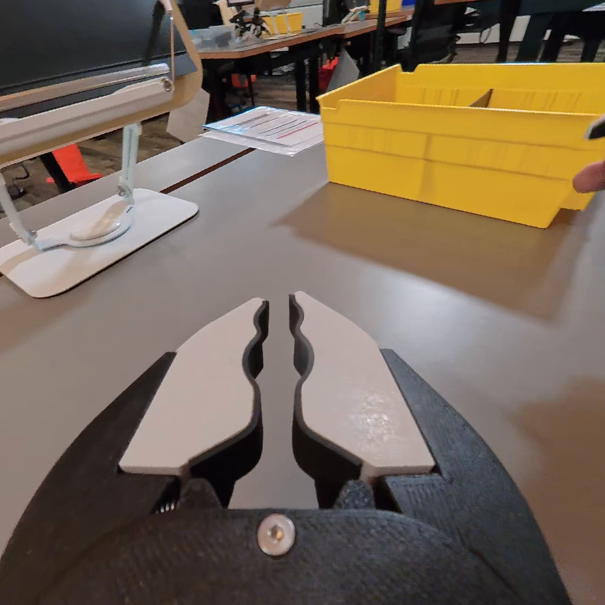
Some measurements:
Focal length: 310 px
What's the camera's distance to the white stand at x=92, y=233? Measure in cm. 37 cm
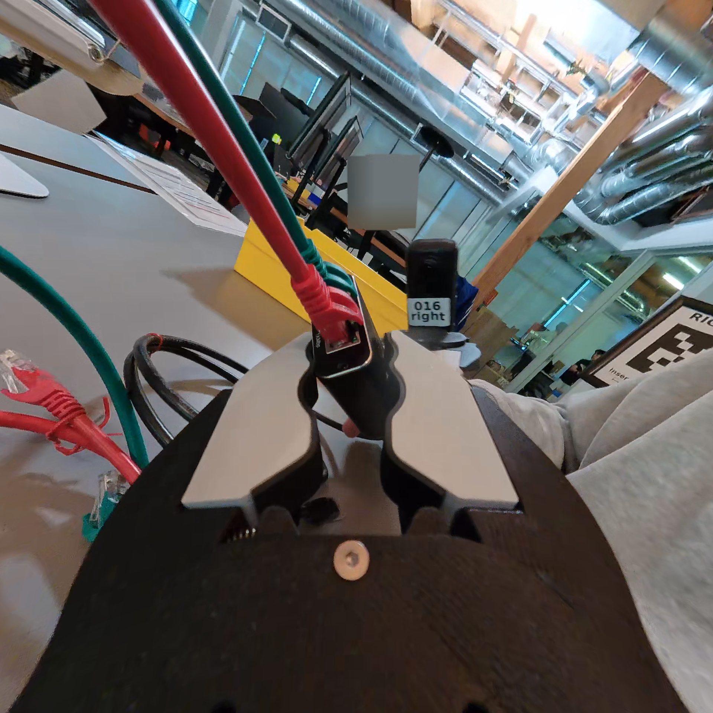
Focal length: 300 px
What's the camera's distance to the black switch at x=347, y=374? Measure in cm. 10 cm
